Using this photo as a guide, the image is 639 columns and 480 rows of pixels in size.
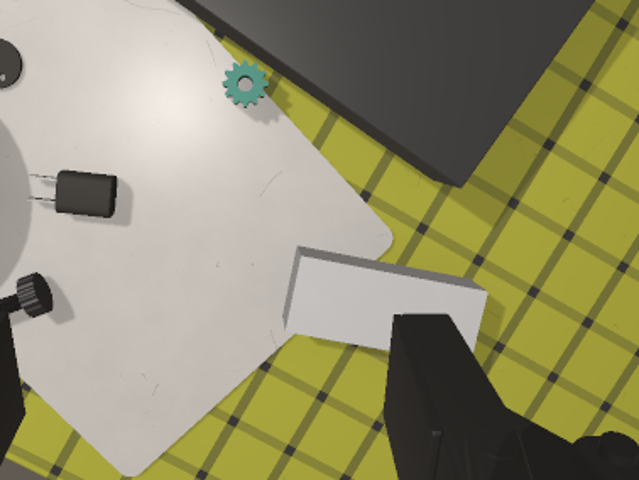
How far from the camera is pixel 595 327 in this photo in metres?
0.420

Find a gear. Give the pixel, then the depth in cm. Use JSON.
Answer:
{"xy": [245, 73], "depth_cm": 34.9}

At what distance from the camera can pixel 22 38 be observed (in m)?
0.352

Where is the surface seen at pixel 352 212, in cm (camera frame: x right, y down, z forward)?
(1.9, -1.7, 38.8)

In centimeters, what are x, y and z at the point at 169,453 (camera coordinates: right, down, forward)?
(-9.2, 13.1, 40.5)

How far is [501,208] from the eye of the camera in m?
0.401

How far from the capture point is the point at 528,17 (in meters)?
0.326

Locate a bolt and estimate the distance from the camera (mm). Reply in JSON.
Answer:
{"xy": [27, 298], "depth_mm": 353}

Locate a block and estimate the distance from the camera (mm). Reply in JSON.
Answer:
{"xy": [372, 298], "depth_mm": 366}

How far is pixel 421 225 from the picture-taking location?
1.303 feet

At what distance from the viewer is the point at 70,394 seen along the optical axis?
15.33 inches

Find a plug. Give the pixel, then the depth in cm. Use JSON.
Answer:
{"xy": [81, 193], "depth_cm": 35.4}

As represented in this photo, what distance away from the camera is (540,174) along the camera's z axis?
39.9 cm

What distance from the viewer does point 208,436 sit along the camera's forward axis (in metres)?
0.406
